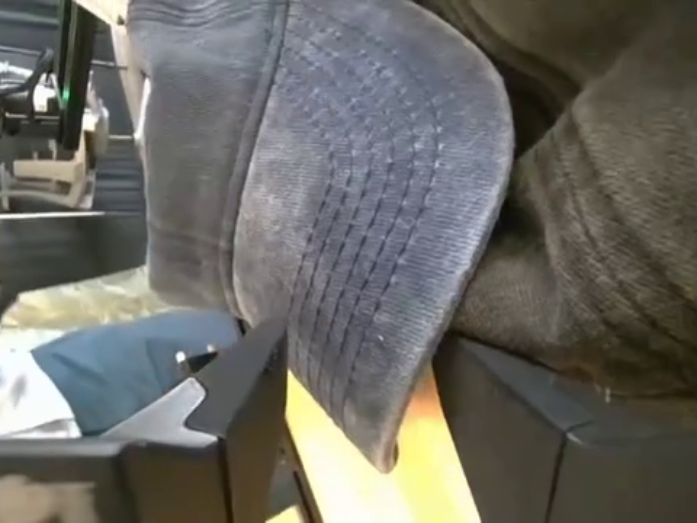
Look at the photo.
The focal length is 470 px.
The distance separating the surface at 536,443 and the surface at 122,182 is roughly 250 cm.
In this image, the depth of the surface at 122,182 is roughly 225 cm.
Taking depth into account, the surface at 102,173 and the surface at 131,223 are 28 cm apart.
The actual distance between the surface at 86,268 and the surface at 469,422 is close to 213 cm.
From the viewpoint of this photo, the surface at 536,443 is 7 cm away.
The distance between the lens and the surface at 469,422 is 9 cm.
